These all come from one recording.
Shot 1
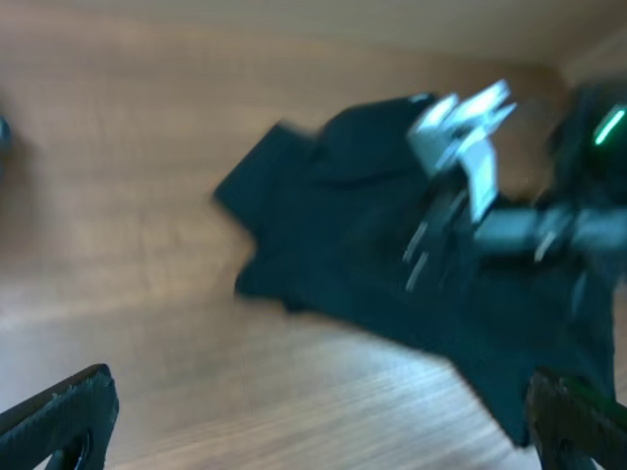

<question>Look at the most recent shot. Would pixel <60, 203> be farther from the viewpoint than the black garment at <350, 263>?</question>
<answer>No</answer>
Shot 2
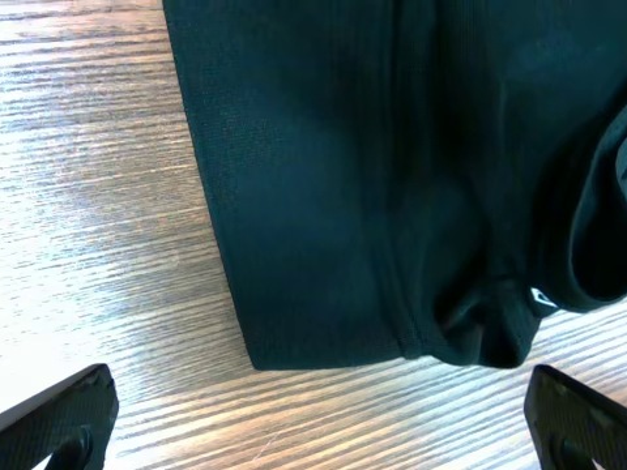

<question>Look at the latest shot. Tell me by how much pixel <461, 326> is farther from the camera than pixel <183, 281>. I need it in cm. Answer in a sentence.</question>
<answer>That's about 5.3 centimeters.</answer>
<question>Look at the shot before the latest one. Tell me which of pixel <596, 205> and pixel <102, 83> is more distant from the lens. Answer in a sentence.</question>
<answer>Pixel <102, 83> is further.</answer>
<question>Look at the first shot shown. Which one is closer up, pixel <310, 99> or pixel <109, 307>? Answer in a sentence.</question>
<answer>That would be pixel <109, 307>.</answer>
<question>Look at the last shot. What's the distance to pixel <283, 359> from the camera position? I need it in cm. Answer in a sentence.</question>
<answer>Its depth is about 17.6 centimeters.</answer>
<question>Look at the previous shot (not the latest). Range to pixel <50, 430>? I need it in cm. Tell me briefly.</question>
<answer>About 7.4 centimeters.</answer>
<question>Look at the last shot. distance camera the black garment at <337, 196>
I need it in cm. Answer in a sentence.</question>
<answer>That's 16.3 centimeters.</answer>
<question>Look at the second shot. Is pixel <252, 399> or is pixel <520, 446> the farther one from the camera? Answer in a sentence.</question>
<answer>Pixel <520, 446> sits farther back.</answer>
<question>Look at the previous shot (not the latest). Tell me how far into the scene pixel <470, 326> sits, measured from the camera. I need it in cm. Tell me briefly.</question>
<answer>About 54.2 centimeters.</answer>
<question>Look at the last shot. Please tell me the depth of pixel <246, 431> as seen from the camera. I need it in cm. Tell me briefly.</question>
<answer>Maybe 18.3 centimeters.</answer>
